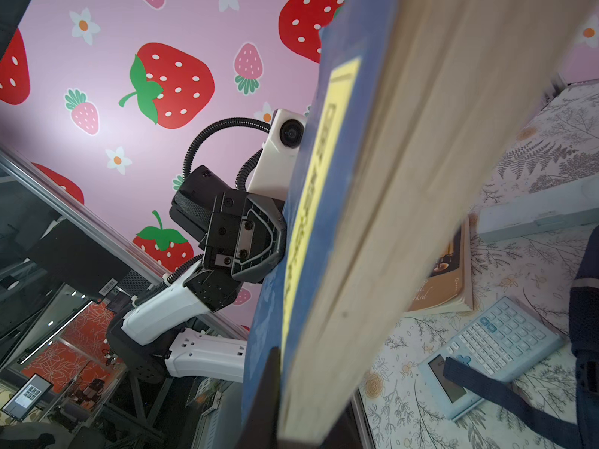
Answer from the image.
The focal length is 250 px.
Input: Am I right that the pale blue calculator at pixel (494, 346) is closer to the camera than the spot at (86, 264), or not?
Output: yes
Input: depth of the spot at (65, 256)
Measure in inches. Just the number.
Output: 28.9
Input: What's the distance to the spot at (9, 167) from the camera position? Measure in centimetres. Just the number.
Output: 59.6
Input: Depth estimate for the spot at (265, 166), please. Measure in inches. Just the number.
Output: 8.0
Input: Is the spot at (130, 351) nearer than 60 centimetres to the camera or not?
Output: yes
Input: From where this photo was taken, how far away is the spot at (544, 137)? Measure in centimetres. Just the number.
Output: 51.2
